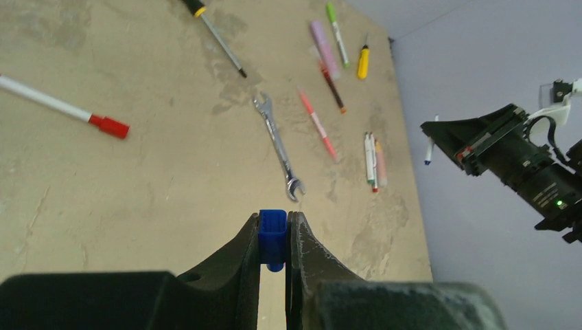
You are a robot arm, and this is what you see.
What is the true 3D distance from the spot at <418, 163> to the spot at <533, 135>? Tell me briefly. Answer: The distance separating the spot at <418, 163> and the spot at <533, 135> is roughly 42.1 cm.
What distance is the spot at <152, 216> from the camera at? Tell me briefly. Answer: From where the picture was taken, the spot at <152, 216> is about 30.8 cm away.
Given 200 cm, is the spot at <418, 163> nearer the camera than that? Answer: Yep
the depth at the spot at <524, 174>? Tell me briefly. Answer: The spot at <524, 174> lies at roughly 35.6 cm from the camera.
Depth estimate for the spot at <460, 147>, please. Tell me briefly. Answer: The spot at <460, 147> has a depth from the camera of 41.7 cm.
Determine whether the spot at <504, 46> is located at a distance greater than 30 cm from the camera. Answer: Yep
